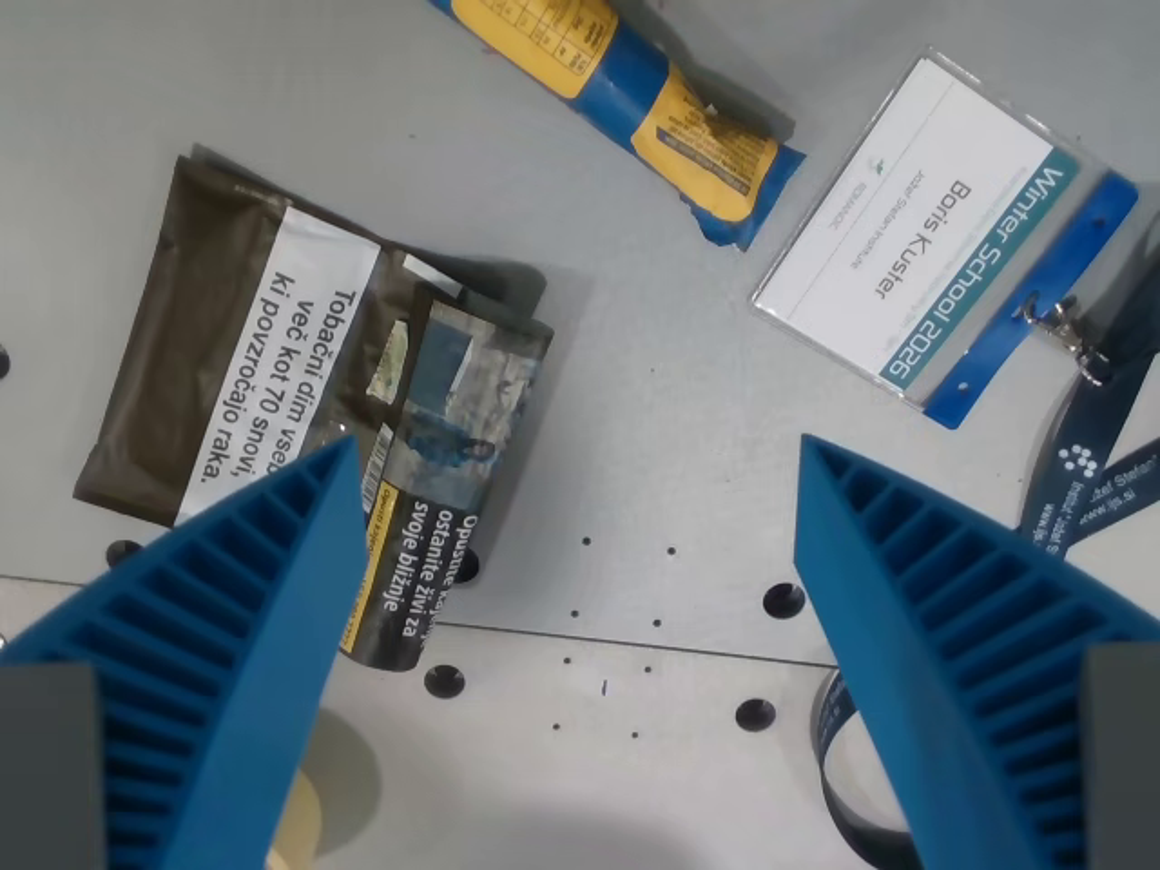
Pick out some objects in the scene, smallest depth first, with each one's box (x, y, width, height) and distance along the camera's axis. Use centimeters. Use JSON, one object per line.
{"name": "blue yellow packet", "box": [430, 0, 373, 250], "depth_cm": 36.6}
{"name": "brown tobacco pouch", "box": [74, 158, 477, 368], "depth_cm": 41.7}
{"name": "dark blue lanyard", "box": [812, 263, 348, 607], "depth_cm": 43.7}

